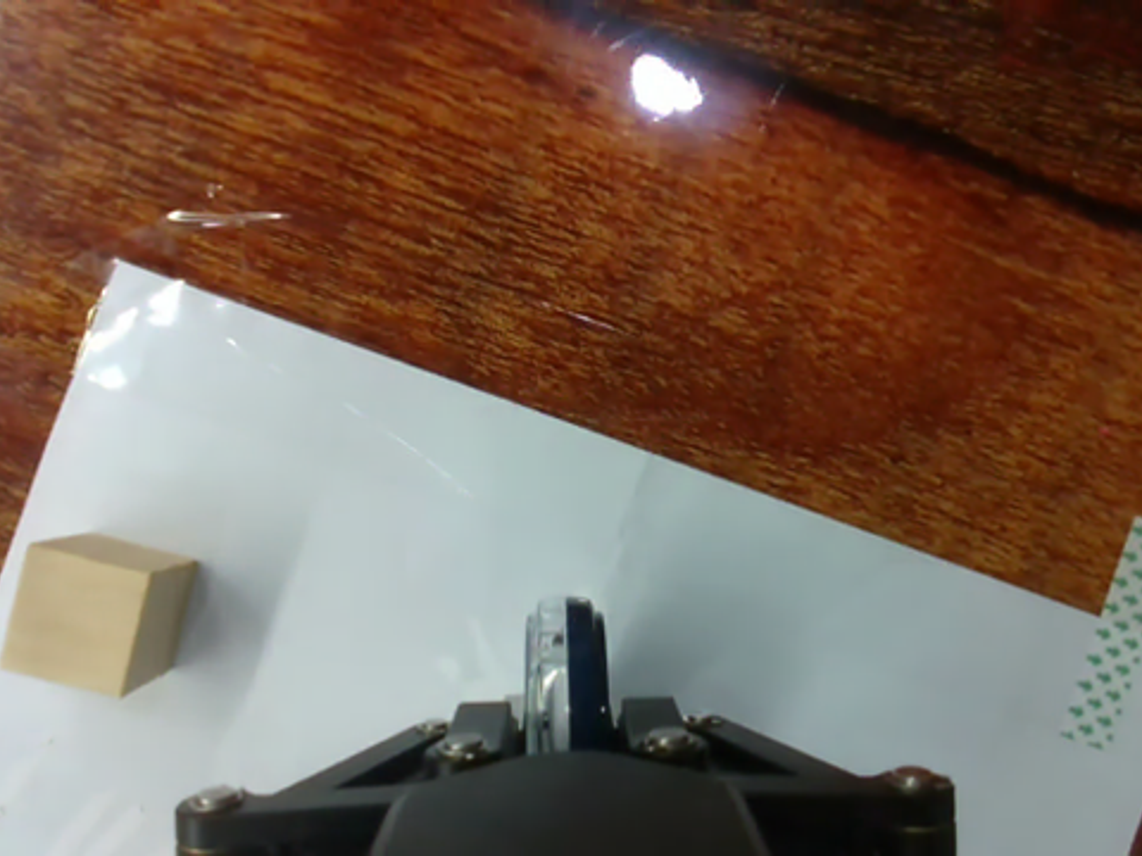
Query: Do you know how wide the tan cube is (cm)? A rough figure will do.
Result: 4 cm
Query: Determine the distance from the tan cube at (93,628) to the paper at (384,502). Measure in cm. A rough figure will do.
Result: 7 cm
